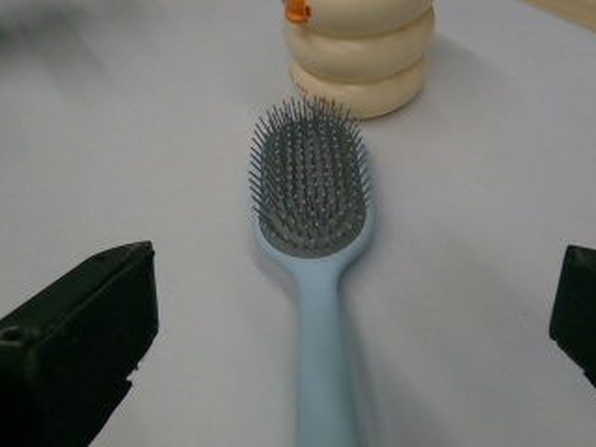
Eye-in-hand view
Which lies at a shorter distance from the camera: the point at (x=140, y=300) or the point at (x=338, y=131)? point at (x=140, y=300)
Tell me the distance between the camera and the point at (x=27, y=213). Use centimetres. Just the number. 28.4
Does the point at (x=317, y=95) or the point at (x=66, y=367) sit farther from the camera? point at (x=317, y=95)
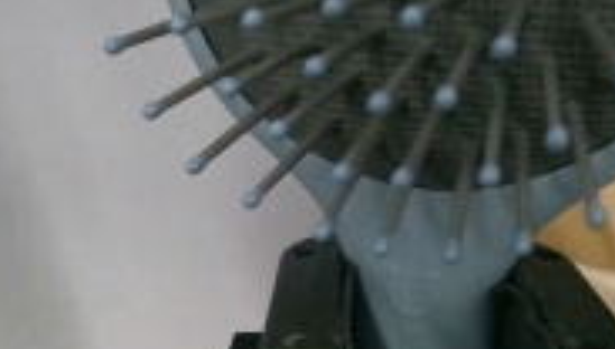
Which lies at a shorter distance from the camera: the point at (x=42, y=38) or the point at (x=408, y=115)? point at (x=408, y=115)
Tell me the distance between the camera and the point at (x=193, y=263). Use centimetres. Just the number. 27.2
Does the point at (x=112, y=8) or the point at (x=280, y=250) sit farther from the camera? point at (x=112, y=8)
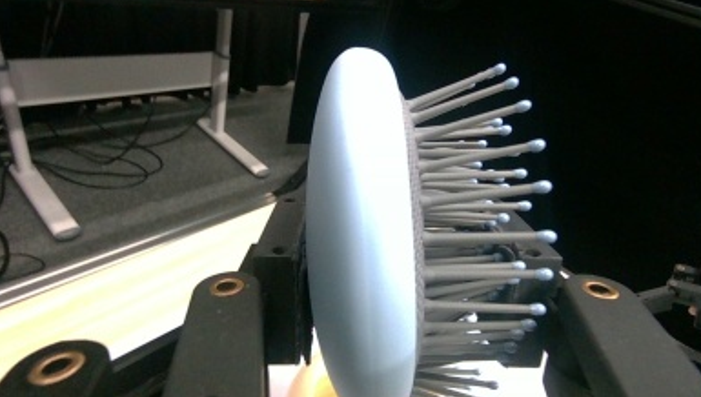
Which lies at a shorter distance from the camera: the point at (x=139, y=88) or the point at (x=281, y=173)? point at (x=139, y=88)
Tell me the distance between the camera and the point at (x=574, y=190). Use centimetres. Just the number. 115.5
Does the point at (x=334, y=26) or the point at (x=117, y=101) sit farther from the camera? point at (x=117, y=101)
